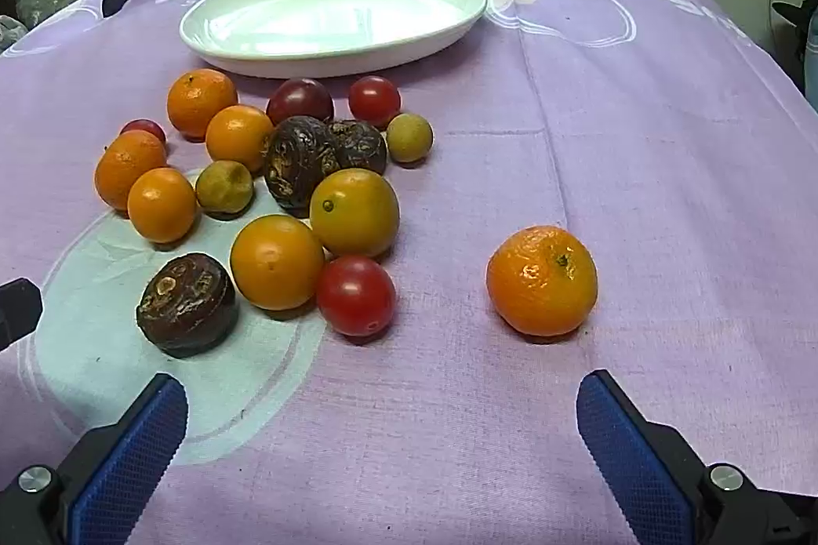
Operator: Which side edge of the image, left or right, would the dark brown fruit at [187, 309] reach if pushed sideways along the longest route out?
1. right
2. left
Robot: 1
Operator: Which direction, left or right, would the small round red tomato at [357, 299] need to go to end up on the other side of the orange at [539, 277] as seen by the camera?
1. left
2. right
Robot: 2
Operator: To widen the gap between the dark brown fruit at [187, 309] and the small round red tomato at [357, 299], which way in the picture should the dark brown fruit at [187, 309] be slid, right or left?
1. right
2. left
Robot: 2
